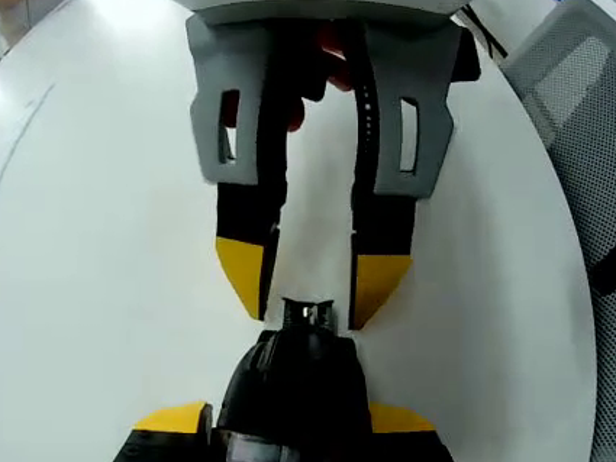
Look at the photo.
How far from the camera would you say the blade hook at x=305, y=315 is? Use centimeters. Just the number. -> 15.7
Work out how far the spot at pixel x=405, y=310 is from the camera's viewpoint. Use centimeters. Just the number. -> 16.3
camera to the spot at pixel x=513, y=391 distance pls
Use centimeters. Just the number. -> 13.9
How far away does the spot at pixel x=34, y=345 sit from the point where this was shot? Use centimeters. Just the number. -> 14.9
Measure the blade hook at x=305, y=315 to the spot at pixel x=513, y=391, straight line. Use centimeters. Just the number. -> 14.2
